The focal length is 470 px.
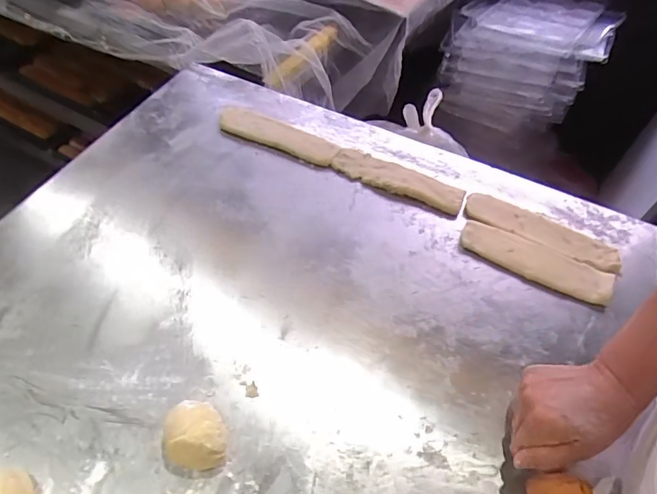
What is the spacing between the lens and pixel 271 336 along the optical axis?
20.64 inches

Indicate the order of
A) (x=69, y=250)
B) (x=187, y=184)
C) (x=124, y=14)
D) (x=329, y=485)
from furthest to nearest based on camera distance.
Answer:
(x=124, y=14)
(x=187, y=184)
(x=69, y=250)
(x=329, y=485)

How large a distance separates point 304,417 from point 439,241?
298mm

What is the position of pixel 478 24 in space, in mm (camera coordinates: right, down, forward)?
(324, -480, 1013)

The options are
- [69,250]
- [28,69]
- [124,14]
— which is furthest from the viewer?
[28,69]

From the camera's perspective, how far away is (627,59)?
1.078 metres

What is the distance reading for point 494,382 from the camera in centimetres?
51.5

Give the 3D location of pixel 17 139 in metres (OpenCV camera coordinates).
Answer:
(-1.095, -0.377, 1.649)

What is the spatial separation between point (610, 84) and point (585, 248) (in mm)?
711

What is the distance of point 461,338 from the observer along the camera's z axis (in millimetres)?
546

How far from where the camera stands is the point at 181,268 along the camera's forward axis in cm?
57.8

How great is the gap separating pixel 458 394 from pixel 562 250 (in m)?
0.264

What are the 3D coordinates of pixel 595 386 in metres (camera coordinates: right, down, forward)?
(0.240, 0.125, 0.417)

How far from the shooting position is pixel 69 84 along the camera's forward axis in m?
1.337

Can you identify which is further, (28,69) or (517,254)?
(28,69)

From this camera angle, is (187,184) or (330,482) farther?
(187,184)

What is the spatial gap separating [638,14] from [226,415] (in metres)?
1.171

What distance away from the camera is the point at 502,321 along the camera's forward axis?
22.26 inches

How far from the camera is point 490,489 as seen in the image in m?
0.448

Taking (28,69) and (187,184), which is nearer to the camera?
(187,184)

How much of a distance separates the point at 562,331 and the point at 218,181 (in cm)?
49.7

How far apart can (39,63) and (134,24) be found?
65.1 cm

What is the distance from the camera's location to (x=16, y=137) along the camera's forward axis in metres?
1.646
